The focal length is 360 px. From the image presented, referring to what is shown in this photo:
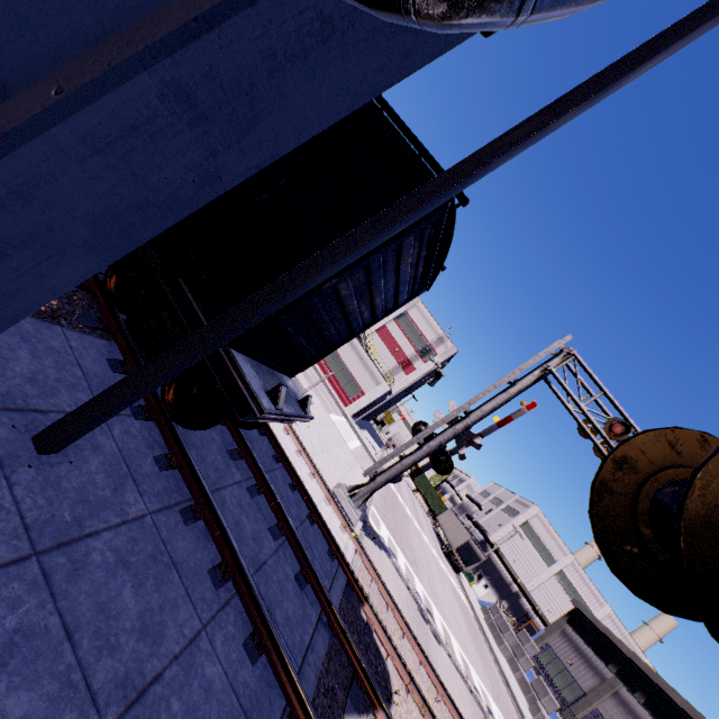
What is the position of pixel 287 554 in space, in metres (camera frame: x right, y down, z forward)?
(-1.23, 3.30, 6.08)

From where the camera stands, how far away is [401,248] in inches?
197

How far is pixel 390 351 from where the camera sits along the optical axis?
45.2 m

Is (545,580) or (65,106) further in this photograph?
(545,580)

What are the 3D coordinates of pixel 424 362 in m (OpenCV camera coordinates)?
(8.02, 0.35, 44.62)

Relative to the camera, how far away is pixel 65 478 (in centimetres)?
317

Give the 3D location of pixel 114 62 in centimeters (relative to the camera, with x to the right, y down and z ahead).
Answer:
(-117, -141, 171)

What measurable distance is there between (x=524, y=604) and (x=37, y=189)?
6815cm

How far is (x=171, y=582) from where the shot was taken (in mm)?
3531

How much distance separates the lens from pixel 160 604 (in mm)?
3266

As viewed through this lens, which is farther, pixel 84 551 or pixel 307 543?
pixel 307 543

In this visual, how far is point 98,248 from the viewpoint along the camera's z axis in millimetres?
2426

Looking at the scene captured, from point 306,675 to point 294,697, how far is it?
59 centimetres

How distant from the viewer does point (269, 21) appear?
187cm

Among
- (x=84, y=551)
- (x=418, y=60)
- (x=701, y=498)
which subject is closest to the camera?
(x=701, y=498)

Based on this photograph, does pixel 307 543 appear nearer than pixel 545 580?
Yes

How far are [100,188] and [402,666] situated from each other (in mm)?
9552

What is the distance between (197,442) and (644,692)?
48321mm

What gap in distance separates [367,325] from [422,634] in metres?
11.2

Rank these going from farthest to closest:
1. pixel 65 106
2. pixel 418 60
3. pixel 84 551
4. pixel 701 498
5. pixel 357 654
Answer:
pixel 357 654 → pixel 84 551 → pixel 418 60 → pixel 65 106 → pixel 701 498

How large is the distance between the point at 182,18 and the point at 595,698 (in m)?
39.7

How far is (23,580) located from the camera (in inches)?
95.3

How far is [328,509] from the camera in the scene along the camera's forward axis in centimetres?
985
